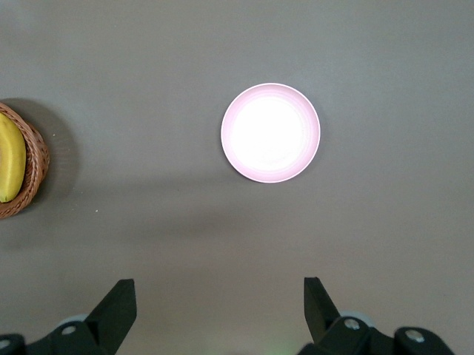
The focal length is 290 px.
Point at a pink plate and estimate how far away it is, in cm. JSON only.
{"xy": [270, 132], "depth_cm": 58.3}
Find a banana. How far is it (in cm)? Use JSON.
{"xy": [12, 142], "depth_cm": 55.7}
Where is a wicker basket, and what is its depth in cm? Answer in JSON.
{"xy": [37, 149], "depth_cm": 54.5}
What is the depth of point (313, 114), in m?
0.564
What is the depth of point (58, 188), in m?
0.624
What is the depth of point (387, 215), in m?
0.610
